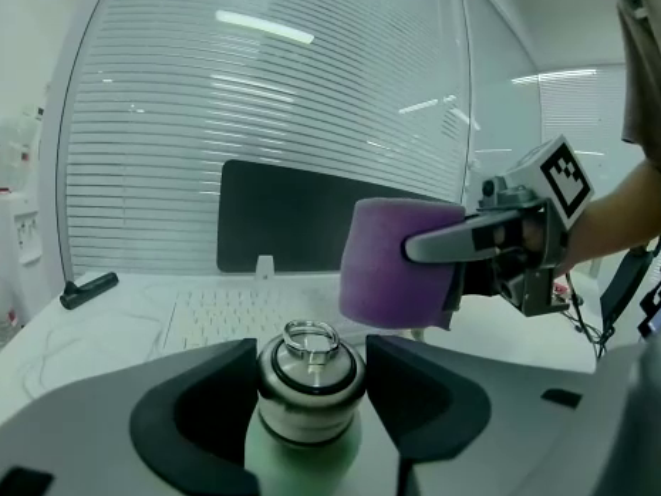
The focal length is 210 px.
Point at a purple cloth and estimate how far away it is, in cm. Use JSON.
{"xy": [387, 292], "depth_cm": 19.2}
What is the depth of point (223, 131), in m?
0.418
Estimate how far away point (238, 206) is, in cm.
42.5
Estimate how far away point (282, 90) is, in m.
0.443
